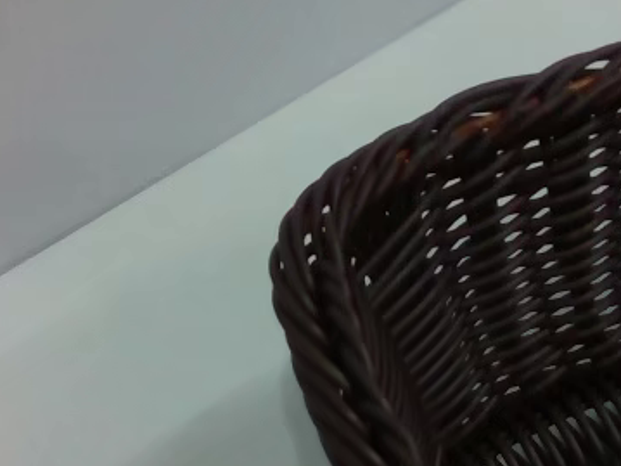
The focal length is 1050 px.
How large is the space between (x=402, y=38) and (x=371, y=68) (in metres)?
0.023

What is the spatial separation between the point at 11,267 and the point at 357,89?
18.3 centimetres

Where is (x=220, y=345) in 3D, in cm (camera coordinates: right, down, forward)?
(-3.8, 4.7, 43.6)

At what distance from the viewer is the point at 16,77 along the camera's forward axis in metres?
0.409

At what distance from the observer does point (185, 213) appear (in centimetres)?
48.3

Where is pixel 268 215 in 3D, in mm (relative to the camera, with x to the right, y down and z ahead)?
(-19, -8, 473)

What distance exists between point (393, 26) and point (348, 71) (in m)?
0.030

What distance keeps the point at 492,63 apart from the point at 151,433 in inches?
9.27

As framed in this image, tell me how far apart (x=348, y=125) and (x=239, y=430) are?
0.162 meters

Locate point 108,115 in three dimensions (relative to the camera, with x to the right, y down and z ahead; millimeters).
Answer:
(-86, -50, 448)

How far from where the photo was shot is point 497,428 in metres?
0.400

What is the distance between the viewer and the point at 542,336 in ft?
1.277

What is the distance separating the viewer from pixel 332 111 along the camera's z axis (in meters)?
0.505

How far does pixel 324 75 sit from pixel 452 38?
0.212ft

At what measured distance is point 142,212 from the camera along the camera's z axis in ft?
1.602

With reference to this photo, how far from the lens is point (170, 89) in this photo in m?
0.459

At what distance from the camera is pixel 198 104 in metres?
0.473

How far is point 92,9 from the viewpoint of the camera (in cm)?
40.9
